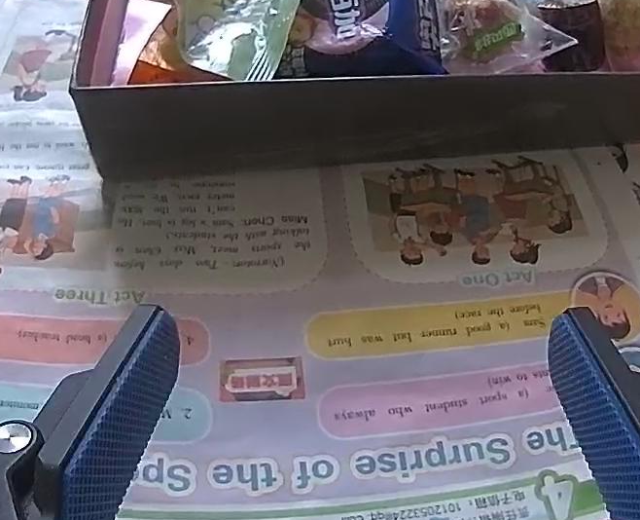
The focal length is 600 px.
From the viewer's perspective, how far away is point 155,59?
186 millimetres

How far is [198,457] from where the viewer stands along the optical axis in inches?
5.85

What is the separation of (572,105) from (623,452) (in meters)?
0.148

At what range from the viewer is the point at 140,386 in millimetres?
100

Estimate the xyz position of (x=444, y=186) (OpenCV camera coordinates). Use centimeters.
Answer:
(4.3, -2.5, 20.3)

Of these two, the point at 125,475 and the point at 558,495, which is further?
the point at 558,495

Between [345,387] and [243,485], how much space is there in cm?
3.9

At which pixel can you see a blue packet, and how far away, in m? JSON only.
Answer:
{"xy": [371, 11], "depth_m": 0.184}

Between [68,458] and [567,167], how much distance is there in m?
0.196

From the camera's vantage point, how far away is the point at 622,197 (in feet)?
0.670

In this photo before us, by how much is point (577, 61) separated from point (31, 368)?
225mm

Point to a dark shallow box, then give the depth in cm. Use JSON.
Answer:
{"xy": [429, 112], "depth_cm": 18.7}

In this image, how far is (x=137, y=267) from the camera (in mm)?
179

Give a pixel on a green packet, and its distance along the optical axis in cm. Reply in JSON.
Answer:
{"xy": [236, 5], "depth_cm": 19.4}

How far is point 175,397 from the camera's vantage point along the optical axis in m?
0.157

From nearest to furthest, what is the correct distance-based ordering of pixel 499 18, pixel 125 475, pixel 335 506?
pixel 125 475 < pixel 335 506 < pixel 499 18

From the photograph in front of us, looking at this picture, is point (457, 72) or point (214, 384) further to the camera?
point (457, 72)

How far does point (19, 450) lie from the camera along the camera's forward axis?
7.5cm

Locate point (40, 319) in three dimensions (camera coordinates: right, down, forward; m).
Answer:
(-0.083, 0.020, 0.166)

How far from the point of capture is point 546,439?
0.503 feet
